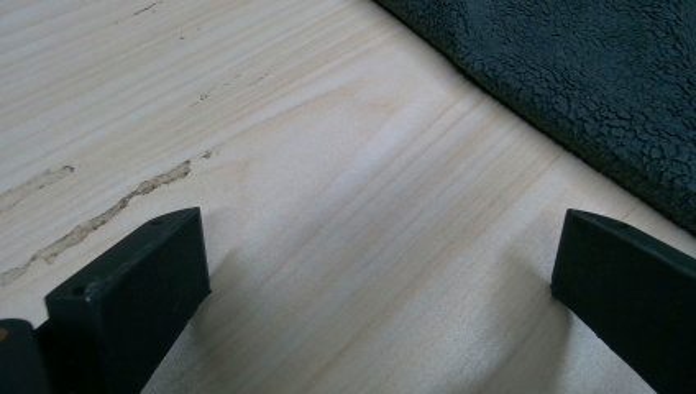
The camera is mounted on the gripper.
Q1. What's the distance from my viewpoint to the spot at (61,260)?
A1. 10.0 centimeters

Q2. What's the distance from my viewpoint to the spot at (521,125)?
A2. 12.2 centimeters

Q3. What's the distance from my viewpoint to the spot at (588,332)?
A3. 9.2 centimeters

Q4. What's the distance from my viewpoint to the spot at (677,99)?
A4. 11.5 centimeters

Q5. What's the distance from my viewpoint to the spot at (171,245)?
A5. 7.2 centimeters

